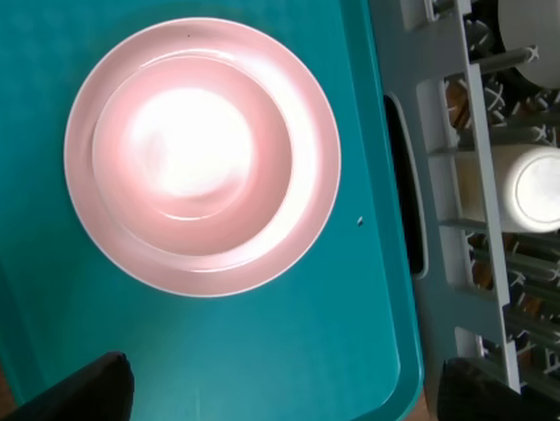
> How big is the sideways gap from the hand to the large teal serving tray at <276, 366>, and which way (metres)? Tell me briefly.
0.009 m left, roughly.
> Forward distance along the gripper's axis, fingertips to the large teal serving tray at <276, 366> (metres)? Answer in a sentence.
It's 0.192 m.
